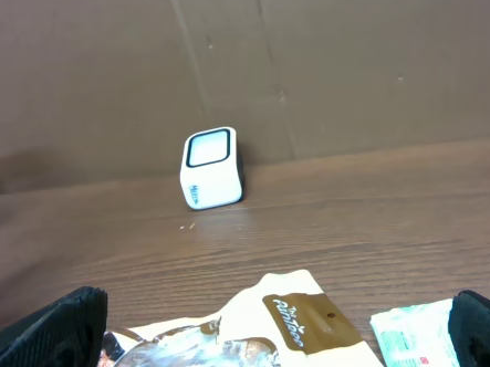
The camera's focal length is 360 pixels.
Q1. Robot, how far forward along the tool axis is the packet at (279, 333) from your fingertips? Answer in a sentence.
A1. The along-axis distance from the fingertips to the packet at (279, 333) works out to 131 millimeters.

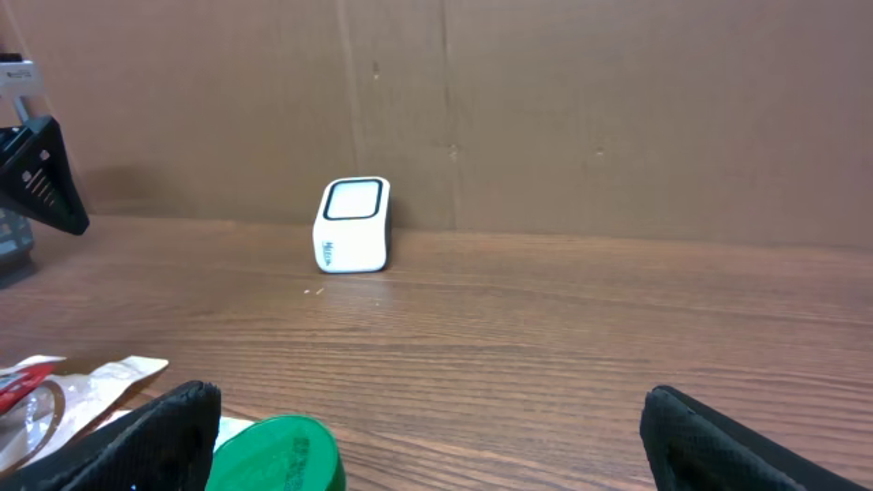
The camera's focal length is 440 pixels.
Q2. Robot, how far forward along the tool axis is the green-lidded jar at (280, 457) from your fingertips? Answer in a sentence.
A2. The along-axis distance from the fingertips to the green-lidded jar at (280, 457) works out to 78 millimeters.

